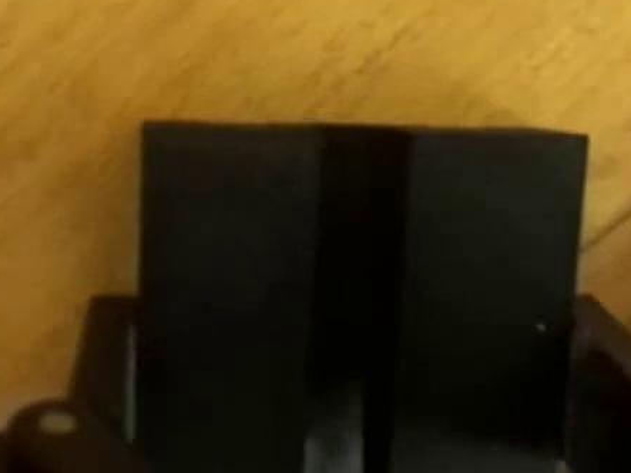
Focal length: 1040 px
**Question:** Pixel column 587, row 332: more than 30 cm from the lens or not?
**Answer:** No

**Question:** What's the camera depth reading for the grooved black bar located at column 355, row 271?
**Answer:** 16.0 cm

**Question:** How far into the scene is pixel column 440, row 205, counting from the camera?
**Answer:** 14.6 cm

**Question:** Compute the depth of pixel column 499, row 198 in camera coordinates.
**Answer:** 14.8 cm

